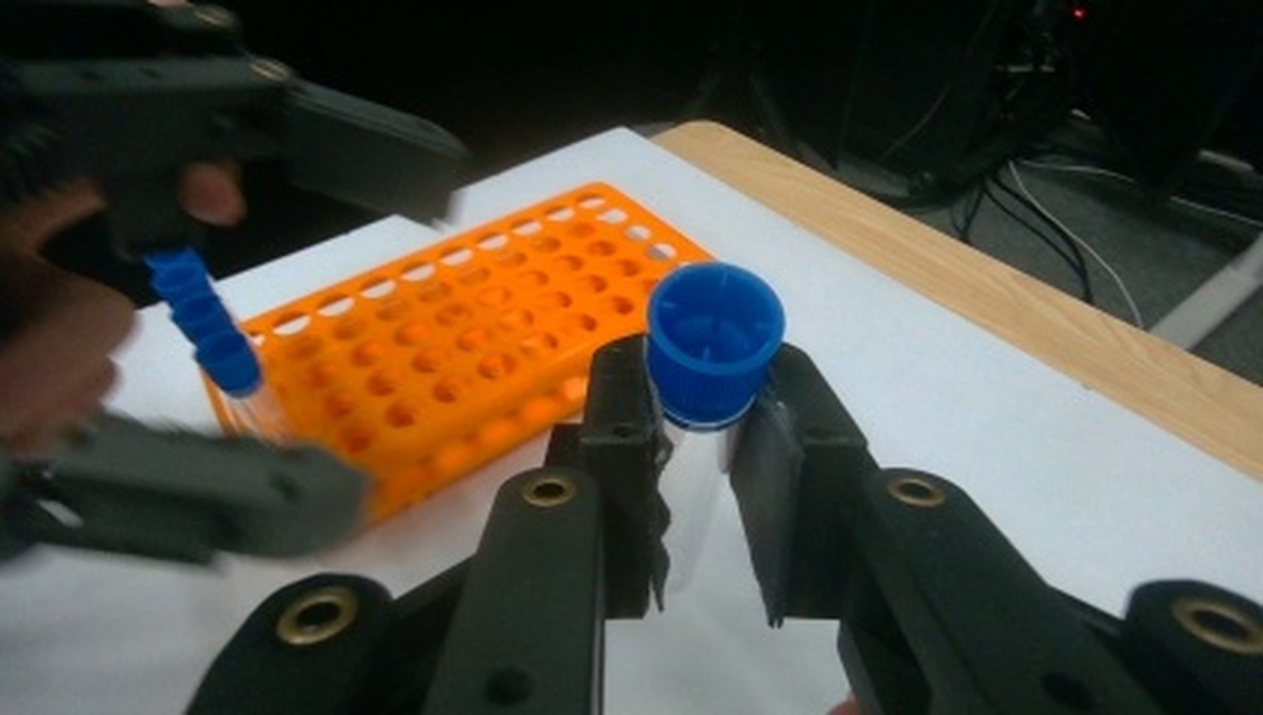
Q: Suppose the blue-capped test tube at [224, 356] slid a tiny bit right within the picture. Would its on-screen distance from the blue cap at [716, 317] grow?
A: no
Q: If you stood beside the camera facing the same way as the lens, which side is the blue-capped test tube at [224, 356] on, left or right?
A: left
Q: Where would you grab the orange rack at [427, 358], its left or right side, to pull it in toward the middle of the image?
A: right
